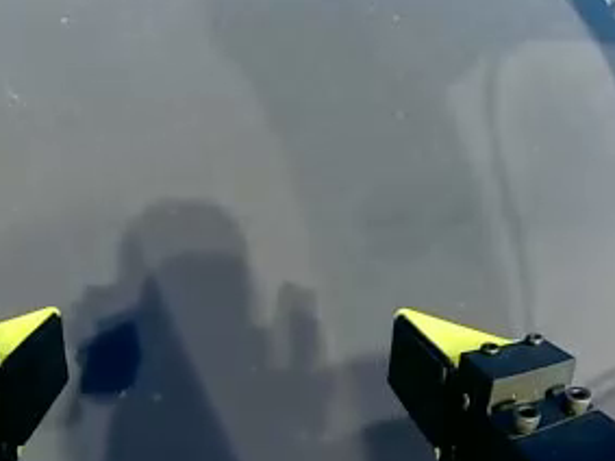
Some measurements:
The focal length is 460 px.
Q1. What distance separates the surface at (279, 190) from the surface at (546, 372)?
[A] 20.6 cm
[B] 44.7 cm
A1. [A]

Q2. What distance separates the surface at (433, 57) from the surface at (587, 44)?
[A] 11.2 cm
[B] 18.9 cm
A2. [B]

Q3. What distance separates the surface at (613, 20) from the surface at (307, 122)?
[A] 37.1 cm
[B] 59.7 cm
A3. [A]

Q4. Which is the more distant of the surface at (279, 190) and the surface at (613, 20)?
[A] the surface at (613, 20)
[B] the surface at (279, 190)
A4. [A]

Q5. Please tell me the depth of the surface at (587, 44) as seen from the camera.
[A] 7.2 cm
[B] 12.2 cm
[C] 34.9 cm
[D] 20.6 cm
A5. [C]

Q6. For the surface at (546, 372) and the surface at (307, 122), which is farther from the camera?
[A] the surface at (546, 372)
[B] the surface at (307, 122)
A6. [B]

